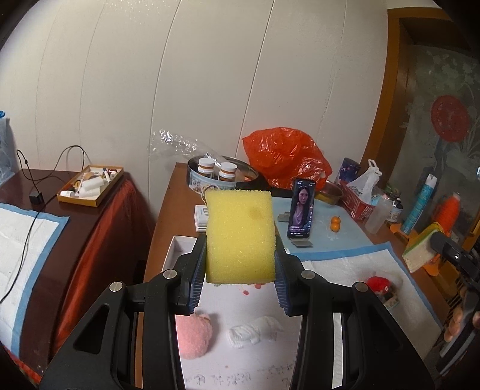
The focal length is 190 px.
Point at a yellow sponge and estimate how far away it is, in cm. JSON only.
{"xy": [240, 228], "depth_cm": 10.4}
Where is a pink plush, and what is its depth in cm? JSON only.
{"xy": [194, 329], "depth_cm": 19.6}
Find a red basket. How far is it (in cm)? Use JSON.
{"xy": [359, 209], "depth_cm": 64.9}
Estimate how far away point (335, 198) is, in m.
0.680
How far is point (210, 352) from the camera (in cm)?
19.9
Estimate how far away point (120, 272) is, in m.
0.528
